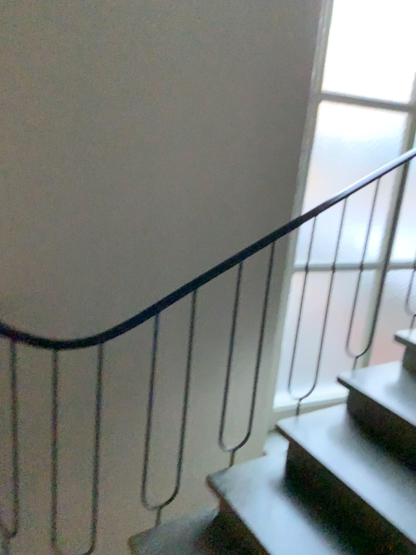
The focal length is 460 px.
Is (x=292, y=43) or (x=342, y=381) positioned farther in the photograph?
(x=342, y=381)

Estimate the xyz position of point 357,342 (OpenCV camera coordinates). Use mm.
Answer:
(895, 423, 2764)

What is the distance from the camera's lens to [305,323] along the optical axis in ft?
8.37

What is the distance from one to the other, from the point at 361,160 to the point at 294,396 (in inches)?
52.1

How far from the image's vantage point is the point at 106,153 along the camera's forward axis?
168 cm

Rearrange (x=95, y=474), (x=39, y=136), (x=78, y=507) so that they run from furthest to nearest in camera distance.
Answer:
(x=78, y=507) > (x=95, y=474) > (x=39, y=136)

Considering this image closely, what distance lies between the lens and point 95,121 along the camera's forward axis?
1631 millimetres

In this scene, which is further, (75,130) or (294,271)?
(294,271)

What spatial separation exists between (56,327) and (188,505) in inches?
44.9

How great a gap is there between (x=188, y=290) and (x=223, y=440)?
840 mm

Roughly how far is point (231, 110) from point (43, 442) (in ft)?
5.01

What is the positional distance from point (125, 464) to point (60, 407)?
45cm

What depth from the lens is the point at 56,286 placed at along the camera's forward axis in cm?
174

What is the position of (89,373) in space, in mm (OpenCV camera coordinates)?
(-482, 413, 1893)

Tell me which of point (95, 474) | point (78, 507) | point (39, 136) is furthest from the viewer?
point (78, 507)

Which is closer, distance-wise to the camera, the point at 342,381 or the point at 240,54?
the point at 240,54

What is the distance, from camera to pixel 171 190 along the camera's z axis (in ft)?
5.94

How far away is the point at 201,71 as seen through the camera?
1.72 metres

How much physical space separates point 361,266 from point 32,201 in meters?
1.32

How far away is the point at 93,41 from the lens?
5.11ft

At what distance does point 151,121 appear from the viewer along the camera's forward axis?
1706 millimetres

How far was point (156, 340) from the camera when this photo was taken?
1.97 m

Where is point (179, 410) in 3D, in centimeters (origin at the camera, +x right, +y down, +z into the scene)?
(-12, 63, 211)
